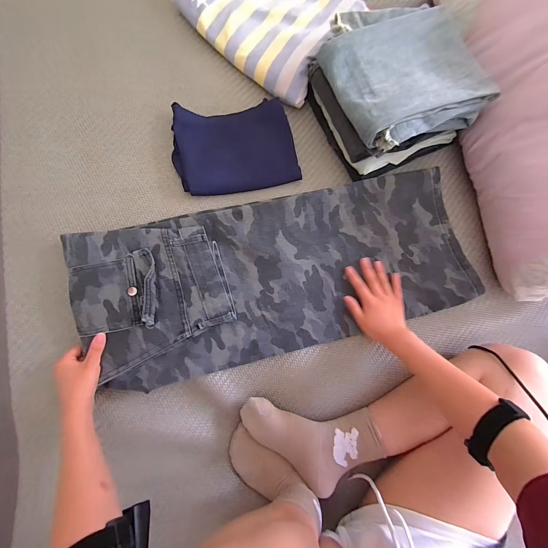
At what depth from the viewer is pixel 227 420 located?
18.66 inches

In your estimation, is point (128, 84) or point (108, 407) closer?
point (108, 407)

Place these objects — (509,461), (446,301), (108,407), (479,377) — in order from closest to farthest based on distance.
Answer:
(509,461), (479,377), (108,407), (446,301)

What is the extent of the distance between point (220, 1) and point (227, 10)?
0.096ft

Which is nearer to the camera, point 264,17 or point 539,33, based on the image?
point 539,33

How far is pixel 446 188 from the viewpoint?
0.562 m

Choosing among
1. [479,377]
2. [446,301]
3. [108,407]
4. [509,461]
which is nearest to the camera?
[509,461]

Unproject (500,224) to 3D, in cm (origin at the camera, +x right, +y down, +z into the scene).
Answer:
(43.2, -9.3, 47.8)

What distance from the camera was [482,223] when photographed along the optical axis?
1.752ft

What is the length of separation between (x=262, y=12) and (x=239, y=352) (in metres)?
0.673

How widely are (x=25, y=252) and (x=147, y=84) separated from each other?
0.405 metres

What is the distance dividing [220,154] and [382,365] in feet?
1.671

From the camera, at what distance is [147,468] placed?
1.391ft

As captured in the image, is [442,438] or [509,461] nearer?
[509,461]

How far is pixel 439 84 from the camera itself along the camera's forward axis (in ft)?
1.444

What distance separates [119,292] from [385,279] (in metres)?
0.485

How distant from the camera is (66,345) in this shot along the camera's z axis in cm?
45.8

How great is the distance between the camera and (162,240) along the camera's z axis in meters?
0.462

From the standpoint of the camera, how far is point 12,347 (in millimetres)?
433

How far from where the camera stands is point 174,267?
1.524ft

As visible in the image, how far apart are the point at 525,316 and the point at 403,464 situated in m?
0.399

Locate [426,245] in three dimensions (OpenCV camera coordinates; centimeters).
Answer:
(32.0, -5.9, 52.7)

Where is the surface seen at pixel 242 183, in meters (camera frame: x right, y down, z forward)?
(-0.061, -0.177, 0.506)
